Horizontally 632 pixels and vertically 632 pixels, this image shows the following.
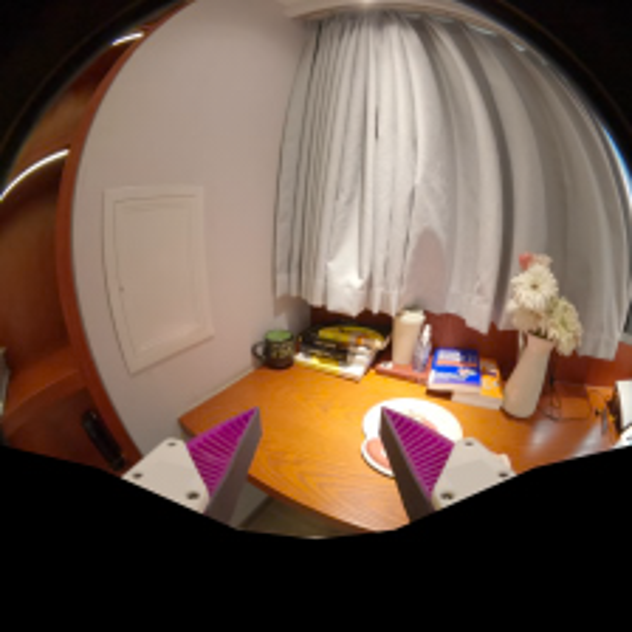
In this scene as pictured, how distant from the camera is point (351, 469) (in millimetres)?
378

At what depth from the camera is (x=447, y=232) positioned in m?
0.549

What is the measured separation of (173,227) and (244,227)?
0.211 meters

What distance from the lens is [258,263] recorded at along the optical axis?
66.3 cm

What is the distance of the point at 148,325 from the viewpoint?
0.397 metres

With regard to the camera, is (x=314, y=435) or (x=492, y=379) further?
(x=492, y=379)

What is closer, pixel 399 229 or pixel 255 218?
pixel 399 229

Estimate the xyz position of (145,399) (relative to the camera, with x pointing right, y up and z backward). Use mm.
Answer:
(-357, -175, -398)

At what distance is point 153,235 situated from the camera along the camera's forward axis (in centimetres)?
37.3

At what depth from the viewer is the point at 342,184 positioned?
0.562 meters

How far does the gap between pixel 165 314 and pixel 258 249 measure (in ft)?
1.044

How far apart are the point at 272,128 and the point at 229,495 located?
81.4 centimetres

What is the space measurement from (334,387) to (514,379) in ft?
1.600

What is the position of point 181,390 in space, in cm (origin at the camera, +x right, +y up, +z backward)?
(-31.0, -17.4, -48.8)

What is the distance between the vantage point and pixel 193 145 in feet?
1.258

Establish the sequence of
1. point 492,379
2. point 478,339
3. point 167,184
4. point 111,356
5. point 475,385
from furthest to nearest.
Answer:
point 478,339 > point 492,379 > point 475,385 > point 167,184 > point 111,356

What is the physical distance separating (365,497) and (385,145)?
74.9 centimetres

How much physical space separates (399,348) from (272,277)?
425 mm

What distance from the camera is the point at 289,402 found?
57.1 centimetres

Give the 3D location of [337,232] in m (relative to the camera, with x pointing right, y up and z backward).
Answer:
(0.052, 0.209, -0.601)

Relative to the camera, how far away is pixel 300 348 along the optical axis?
0.777 meters

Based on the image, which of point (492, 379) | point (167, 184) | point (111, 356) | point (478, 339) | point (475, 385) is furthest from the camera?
point (478, 339)

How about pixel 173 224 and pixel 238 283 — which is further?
pixel 238 283
